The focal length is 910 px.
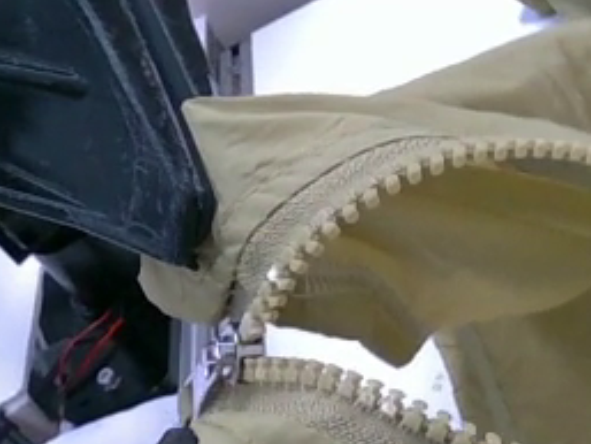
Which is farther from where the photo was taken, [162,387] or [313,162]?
[162,387]

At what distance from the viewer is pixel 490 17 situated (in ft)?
1.867

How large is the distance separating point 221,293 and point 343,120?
3.4 cm

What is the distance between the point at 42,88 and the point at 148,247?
0.042 metres

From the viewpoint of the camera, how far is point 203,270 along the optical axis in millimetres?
142

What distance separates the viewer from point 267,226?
13.7cm

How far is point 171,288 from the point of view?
0.492 ft

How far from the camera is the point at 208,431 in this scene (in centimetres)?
13.1

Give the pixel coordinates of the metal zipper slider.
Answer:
(224, 348)

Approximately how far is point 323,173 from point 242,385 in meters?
0.034

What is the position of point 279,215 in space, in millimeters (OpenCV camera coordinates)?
(-3, -1, 137)

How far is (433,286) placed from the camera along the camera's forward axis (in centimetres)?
17.3

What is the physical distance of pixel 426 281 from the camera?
6.80 inches

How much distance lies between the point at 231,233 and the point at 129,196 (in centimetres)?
2.0

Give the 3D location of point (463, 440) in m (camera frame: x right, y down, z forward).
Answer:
(0.023, 0.030, 0.124)

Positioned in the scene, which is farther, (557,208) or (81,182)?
(557,208)

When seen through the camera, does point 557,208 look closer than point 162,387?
Yes

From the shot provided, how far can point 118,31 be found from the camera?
0.151 m
